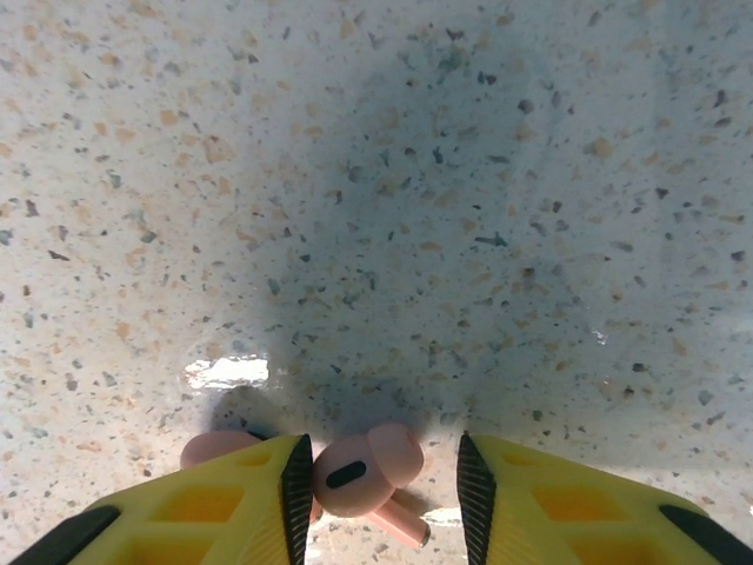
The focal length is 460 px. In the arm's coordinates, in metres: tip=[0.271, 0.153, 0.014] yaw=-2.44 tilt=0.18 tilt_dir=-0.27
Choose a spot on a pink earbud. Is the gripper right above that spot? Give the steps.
Pink earbud: pixel (353, 470)
Going straight down, the gripper lands at: (385, 458)
Error right in the picture ≈ -0.005 m
Error up in the picture ≈ 0.002 m
Picture right, in the arm's axes = (cos(yaw), sin(yaw)) = (cos(-2.44), sin(-2.44)) = (-0.764, -0.645)
Picture up, in the arm's axes = (-sin(yaw), cos(yaw)) = (0.645, -0.764)
Move = error right × picture right + error up × picture up = -0.005 × (-0.764, -0.645) + 0.002 × (0.645, -0.764) = (0.005, 0.002) m
Target = tip + move = (0.271, 0.153) + (0.005, 0.002) = (0.276, 0.155) m
Distance to move = √(0.005² + 0.002²) = 0.005 m
Lined up (within 0.02 m)? 0.005 < 0.02, so yes
